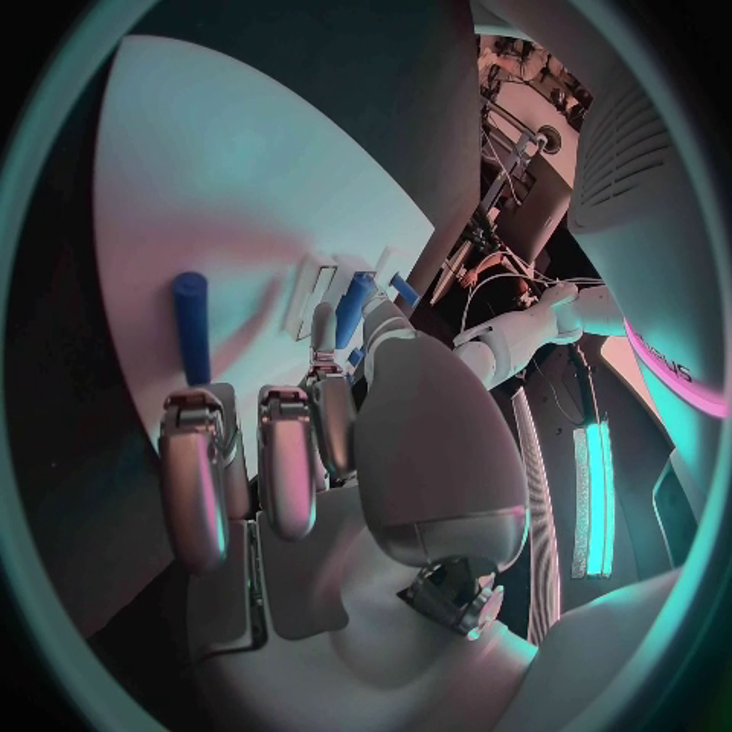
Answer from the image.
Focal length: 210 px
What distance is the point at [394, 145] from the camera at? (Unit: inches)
roughly 4.7 inches
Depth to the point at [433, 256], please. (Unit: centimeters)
roughly 46.9 centimeters
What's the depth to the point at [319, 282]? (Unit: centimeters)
roughly 13.5 centimeters
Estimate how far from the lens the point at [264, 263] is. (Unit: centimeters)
roughly 10.2 centimeters
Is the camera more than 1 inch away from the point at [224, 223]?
yes
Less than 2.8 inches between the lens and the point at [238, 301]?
no
